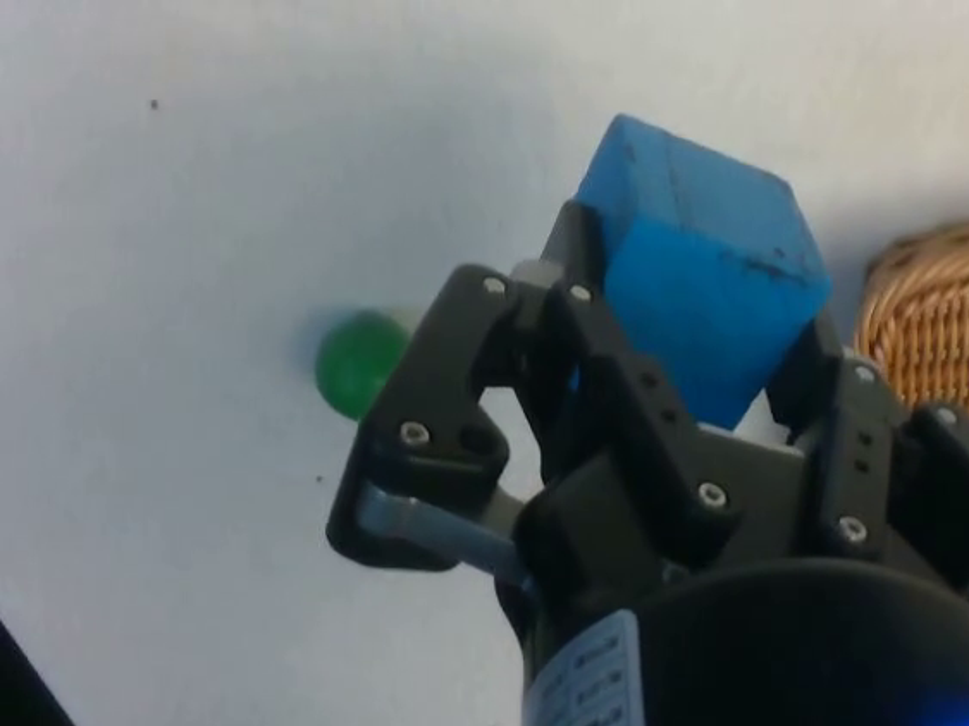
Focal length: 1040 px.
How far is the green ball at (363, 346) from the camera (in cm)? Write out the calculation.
Actual span ≈ 4.3 cm
Edge pixels: (328, 402), (384, 315)
Span in the image = √((384 − 328)² + (402 − 315)²) = 103 px
Depth = focal length × actual span / span in the image = 1040 × 4.3 / 103 = 43.4 cm
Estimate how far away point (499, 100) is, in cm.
38.0
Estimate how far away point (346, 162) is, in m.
0.391
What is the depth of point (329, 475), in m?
0.490
